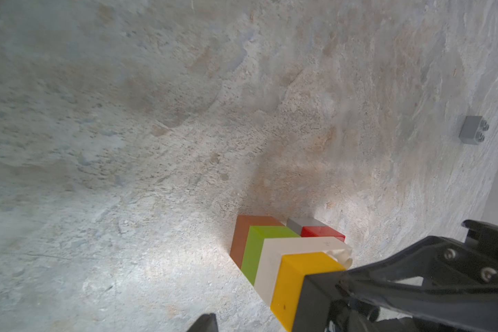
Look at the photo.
| measured fingertip distance to the loose grey brick at pixel x=473, y=129 | 37.9 cm |
